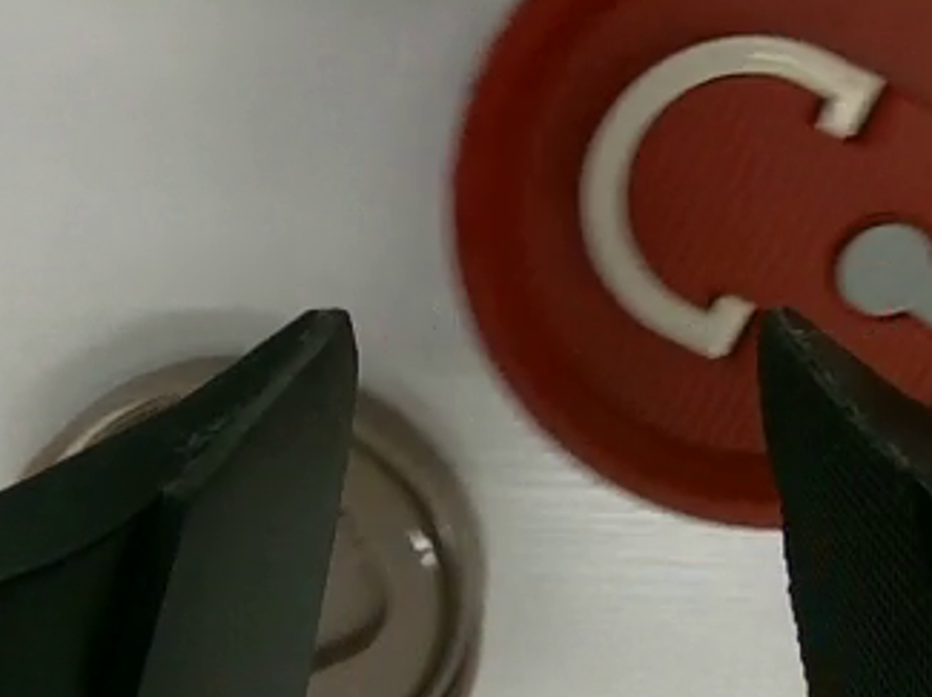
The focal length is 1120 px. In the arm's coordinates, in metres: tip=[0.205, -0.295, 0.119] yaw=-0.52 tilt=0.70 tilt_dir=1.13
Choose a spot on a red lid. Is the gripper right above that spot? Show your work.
Red lid: at (795, 90)
Going straight down, the gripper lands at: (567, 257)
Gap right in the picture ≈ 0.038 m
Gap up in the picture ≈ 0.029 m
Picture right, in the arm's axes = (cos(yaw), sin(yaw)) = (cos(-0.52), sin(-0.52)) = (0.868, -0.497)
Picture up, in the arm's axes = (-sin(yaw), cos(yaw)) = (0.497, 0.868)
Move = gap right × picture right + gap up × picture up = 0.038 × (0.868, -0.497) + 0.029 × (0.497, 0.868) = (0.047, 0.006) m
Target = tip + move = (0.205, -0.295) + (0.047, 0.006) = (0.252, -0.289) m
Distance to move = √(0.047² + 0.006²) = 0.047 m
Lined up (within 0.02 m)? 0.047 ≥ 0.02, so no
